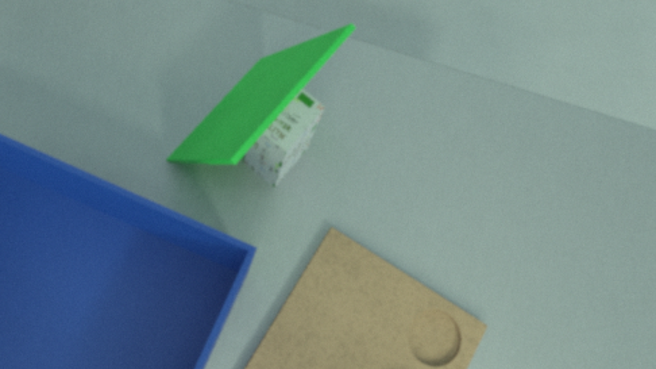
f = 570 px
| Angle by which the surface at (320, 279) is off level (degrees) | 0 |
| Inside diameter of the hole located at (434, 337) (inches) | 1.7 |
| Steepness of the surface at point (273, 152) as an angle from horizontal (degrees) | 90 |
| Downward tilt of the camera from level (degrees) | 72 |
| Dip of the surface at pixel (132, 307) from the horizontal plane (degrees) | 0 |
